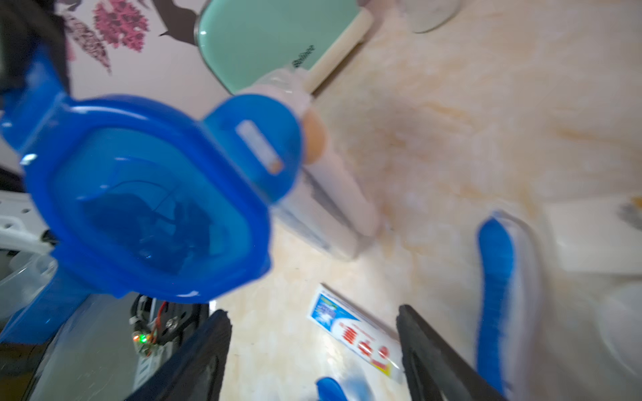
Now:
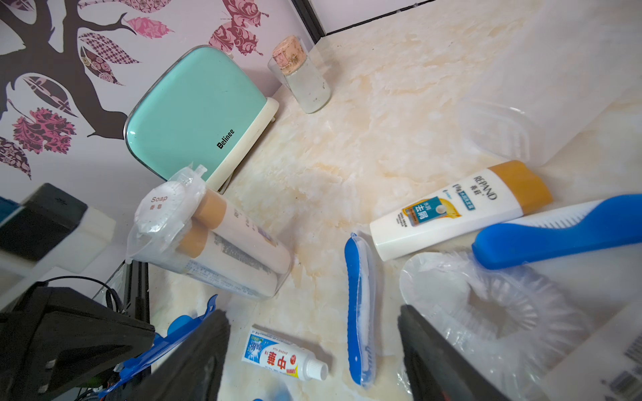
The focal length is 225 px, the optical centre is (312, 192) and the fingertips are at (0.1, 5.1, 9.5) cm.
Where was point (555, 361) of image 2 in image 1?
out of view
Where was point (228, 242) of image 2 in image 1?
[318, 185]
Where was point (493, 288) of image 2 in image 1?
out of view
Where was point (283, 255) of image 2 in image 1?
[371, 213]
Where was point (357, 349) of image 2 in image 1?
[498, 385]
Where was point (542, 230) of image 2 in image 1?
out of view
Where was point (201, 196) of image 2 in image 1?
[304, 113]
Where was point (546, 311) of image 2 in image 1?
out of view
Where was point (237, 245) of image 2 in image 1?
[327, 190]
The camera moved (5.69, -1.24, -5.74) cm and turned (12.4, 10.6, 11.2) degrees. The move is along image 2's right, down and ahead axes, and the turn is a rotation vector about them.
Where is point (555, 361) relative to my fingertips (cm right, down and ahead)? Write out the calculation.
Same point in image 1: out of view, so can't triangulate
Estimated depth ≈ 11.7 cm
Right of the camera ≈ 12.6 cm
Down from the camera ≈ 8.2 cm
Offset = (right, down, depth) - fingertips = (12.6, 8.2, 11.7) - (0.1, 5.1, 9.5) = (12.5, 3.1, 2.2) cm
Would closing now pinch that exact spot? no
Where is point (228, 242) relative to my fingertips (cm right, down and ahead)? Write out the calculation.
Same point in image 1: (318, 185)
Lens distortion: small
Without the rotation = (318, 185) rotated by (-12.4, -10.6, -11.2) degrees = (279, 237)
Disparity in x = 279 - 228 = 51 px
Pixels from centre = 279 - 312 = -33 px
Depth = (focal length × move right - pixels from centre × move ahead) / disparity = (225 × 5.69 - (-33) × (-5.74)) / 51 = (1280.25 - 189.42) / 51 = 1090.83 / 51 = 21.4 cm
Right of the camera ≈ -8.1 cm
Down from the camera ≈ 4.4 cm
Offset = (right, down, depth) - fingertips = (-8.1, 4.4, 21.4) - (0.1, 5.1, 9.5) = (-8.2, -0.7, 11.9) cm
Would closing now pinch that exact spot? no
